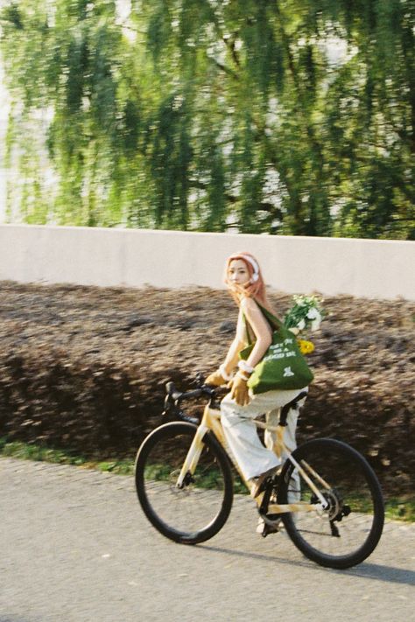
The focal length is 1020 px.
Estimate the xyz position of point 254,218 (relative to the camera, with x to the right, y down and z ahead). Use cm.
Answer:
(61, -122, 1333)

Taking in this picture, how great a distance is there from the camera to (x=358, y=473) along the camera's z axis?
5.04m

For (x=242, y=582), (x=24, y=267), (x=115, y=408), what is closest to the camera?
(x=242, y=582)

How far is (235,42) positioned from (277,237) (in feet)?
12.4

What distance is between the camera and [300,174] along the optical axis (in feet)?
42.9

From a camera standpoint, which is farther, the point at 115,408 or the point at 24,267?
the point at 24,267

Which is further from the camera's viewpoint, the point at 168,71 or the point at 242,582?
the point at 168,71

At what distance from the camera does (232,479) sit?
5.36 m

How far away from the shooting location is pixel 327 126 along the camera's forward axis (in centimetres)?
1298

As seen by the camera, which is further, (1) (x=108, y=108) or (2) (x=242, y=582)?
(1) (x=108, y=108)

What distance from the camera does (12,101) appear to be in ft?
47.2

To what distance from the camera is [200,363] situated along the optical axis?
6.99 m

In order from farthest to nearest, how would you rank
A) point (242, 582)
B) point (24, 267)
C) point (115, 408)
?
point (24, 267), point (115, 408), point (242, 582)

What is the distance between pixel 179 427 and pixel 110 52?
30.2 feet

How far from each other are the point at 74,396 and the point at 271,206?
671 centimetres

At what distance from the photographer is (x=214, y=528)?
18.0 feet

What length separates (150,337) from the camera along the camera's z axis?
8117 mm

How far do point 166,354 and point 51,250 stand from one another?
5564 millimetres

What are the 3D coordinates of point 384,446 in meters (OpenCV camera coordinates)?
(1.06, 0.81, 6.09)

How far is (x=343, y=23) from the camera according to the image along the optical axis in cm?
1279

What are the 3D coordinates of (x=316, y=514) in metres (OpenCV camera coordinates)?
(0.55, 1.04, 5.16)

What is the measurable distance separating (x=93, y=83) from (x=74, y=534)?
9.09m

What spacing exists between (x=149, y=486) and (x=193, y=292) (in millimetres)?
5082
